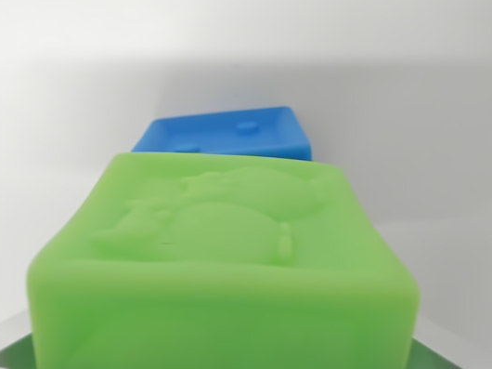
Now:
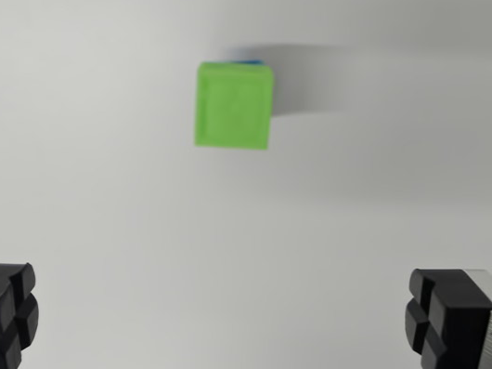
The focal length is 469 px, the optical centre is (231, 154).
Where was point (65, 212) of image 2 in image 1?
out of view
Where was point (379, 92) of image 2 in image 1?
out of view
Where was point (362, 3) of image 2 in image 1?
out of view
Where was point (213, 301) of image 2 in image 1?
out of view
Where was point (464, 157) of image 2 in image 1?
out of view
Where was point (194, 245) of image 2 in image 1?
out of view
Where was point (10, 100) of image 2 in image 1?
out of view
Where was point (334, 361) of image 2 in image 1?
out of view
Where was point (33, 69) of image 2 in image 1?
out of view
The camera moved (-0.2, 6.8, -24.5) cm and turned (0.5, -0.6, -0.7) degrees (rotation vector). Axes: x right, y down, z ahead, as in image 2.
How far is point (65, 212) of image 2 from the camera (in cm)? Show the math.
Match in image 1: out of view, so can't triangulate
Estimated depth ≈ 47.1 cm
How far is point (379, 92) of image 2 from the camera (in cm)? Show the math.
Match in image 1: out of view, so can't triangulate
Estimated depth ≈ 43.2 cm
